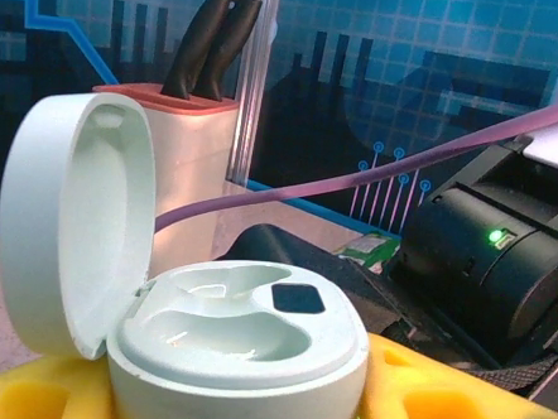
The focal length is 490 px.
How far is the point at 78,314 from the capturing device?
67 millimetres

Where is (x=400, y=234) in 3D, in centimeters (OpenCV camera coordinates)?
(20.4, 4.1, 85.8)

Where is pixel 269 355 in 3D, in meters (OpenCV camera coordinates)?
(-0.001, 0.021, 0.071)

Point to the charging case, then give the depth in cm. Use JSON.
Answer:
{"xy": [232, 369], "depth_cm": 5.9}

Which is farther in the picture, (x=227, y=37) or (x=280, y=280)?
(x=227, y=37)

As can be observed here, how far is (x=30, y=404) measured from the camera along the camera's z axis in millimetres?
66

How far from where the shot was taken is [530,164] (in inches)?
7.93

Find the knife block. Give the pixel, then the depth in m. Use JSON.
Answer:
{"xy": [198, 153], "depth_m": 0.489}

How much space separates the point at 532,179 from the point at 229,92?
2.551 feet

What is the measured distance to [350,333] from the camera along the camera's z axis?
7.2 cm

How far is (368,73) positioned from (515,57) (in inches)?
8.61

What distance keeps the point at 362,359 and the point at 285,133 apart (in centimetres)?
88.4

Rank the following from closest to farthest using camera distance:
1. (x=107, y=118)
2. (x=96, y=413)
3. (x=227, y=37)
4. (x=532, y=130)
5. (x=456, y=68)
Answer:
(x=96, y=413) < (x=107, y=118) < (x=532, y=130) < (x=227, y=37) < (x=456, y=68)

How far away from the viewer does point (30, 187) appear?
0.178ft

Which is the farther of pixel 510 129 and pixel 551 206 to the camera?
pixel 510 129

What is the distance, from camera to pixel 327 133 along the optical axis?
0.890m

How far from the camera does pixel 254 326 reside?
0.074 metres

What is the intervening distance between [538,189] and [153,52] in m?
0.663

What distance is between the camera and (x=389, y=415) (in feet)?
0.211
